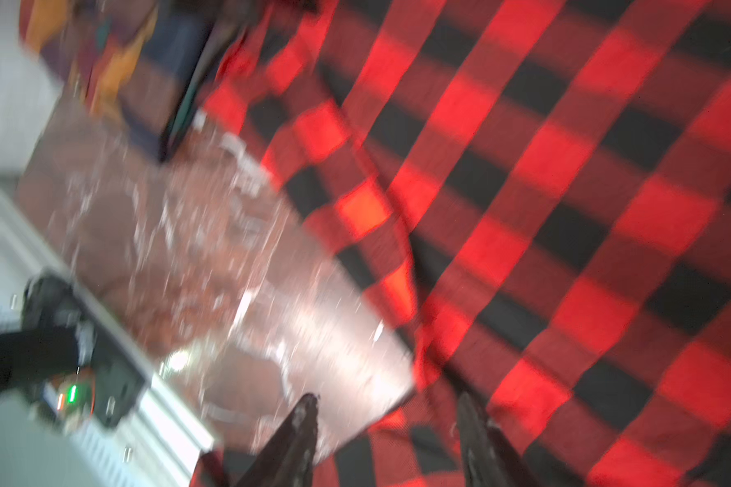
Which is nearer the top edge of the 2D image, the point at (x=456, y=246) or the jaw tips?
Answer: The point at (x=456, y=246).
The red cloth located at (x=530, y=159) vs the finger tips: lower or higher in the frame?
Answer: Higher.
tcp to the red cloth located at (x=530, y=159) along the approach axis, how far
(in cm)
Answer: 15.6 cm.
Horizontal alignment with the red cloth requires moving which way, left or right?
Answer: Right.
